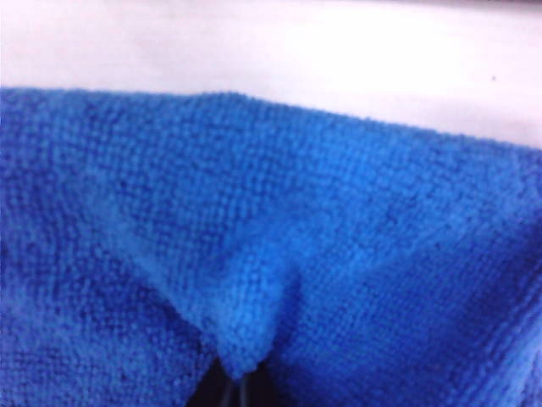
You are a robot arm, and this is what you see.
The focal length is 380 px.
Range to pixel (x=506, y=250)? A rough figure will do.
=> Approximately 80 millimeters.
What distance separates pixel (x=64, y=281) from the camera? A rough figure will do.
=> Around 85 millimeters.
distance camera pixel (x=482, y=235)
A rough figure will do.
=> Approximately 81 millimeters.
